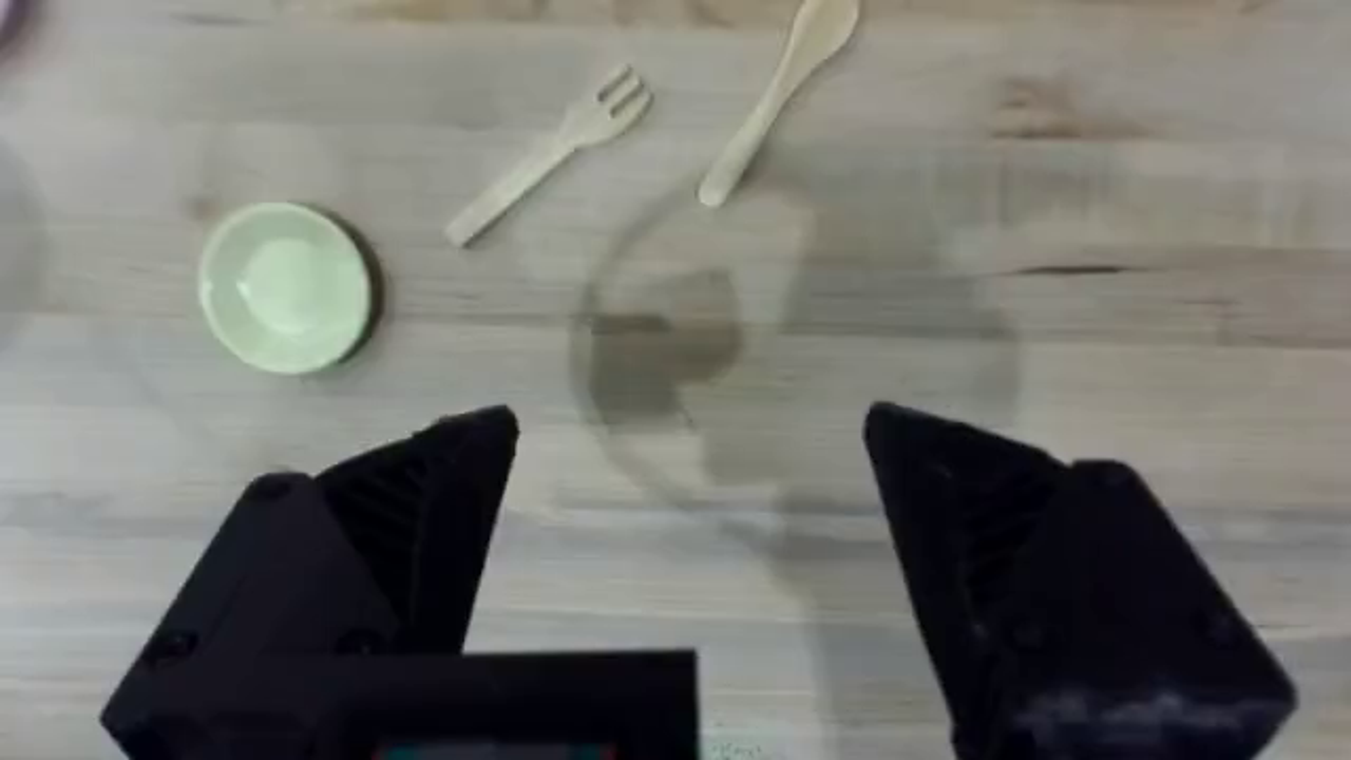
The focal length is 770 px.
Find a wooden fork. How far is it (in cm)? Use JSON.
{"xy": [606, 112], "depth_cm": 34.5}
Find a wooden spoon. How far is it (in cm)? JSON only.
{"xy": [828, 30], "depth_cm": 33.9}
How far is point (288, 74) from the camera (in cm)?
35.1
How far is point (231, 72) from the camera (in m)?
0.351
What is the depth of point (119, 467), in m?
0.384
